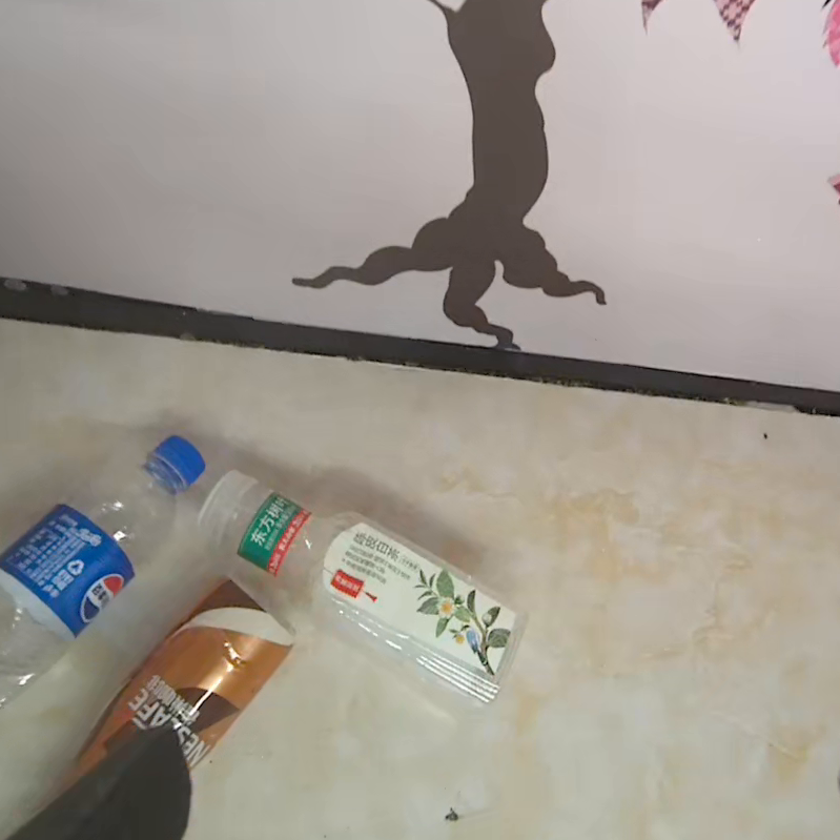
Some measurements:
### Could a parallel gripper set to 11 centimeters close around the blue label at (x=62, y=561)?
[A] Yes
[B] No
A

### For this image, determine the depth of the blue label at (x=62, y=561).
[A] 36.9 centimeters
[B] 73.0 centimeters
[C] 285.8 centimeters
[D] 144.5 centimeters
A

